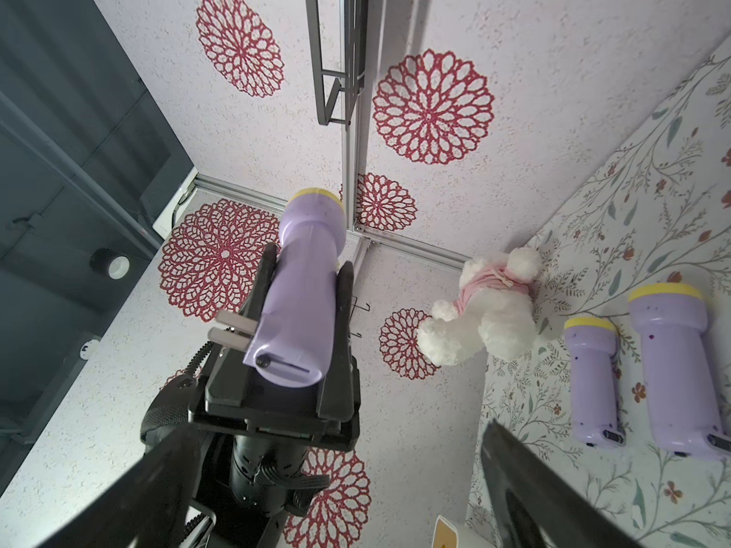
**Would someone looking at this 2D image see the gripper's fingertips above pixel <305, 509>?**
Yes.

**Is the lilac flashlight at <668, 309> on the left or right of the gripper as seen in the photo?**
Going by the photo, right.

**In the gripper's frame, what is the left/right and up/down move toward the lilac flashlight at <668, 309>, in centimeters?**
Move the gripper 26.8 cm to the right and 5.2 cm down.

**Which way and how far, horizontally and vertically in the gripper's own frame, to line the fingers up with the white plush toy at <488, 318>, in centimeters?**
The sideways and vertical offset from the gripper's axis to the white plush toy at <488, 318> is 21.8 cm to the right and 17.7 cm down.

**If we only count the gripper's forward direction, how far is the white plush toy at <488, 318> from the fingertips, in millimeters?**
317 mm from the fingertips.

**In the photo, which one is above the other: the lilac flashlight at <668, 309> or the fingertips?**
The lilac flashlight at <668, 309> appears above the fingertips in the photo.

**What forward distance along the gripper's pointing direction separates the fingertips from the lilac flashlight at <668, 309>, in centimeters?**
Looks like 15.1 cm.

